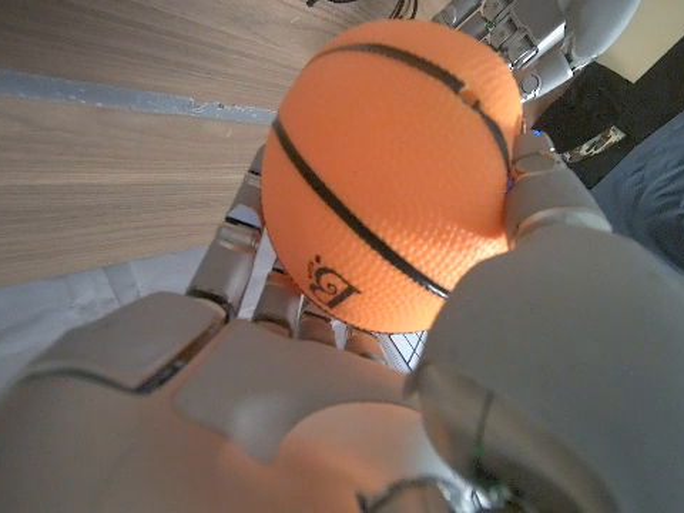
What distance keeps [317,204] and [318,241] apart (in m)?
0.011

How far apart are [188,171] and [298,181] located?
1.093ft

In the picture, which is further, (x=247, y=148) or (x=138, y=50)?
(x=247, y=148)

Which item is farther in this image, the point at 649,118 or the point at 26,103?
the point at 649,118

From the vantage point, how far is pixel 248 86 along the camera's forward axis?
326 mm

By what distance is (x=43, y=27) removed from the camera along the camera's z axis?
0.679ft

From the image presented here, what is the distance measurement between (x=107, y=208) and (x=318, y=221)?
0.363m

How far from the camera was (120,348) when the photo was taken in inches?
2.42

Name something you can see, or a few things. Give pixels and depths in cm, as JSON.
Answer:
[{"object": "ball", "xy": [389, 170], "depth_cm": 9.0}]

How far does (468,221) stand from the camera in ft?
0.290

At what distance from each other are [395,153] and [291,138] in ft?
0.112

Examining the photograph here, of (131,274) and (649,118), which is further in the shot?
(649,118)

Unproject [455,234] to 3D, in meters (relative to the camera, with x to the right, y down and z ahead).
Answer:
(0.032, -0.006, 0.089)

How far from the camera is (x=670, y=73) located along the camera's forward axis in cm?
123.9

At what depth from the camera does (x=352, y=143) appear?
0.305 feet

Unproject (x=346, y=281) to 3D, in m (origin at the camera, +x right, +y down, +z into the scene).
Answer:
(0.002, 0.007, 0.102)

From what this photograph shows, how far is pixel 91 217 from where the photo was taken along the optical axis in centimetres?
35.8

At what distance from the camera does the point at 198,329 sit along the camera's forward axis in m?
0.073
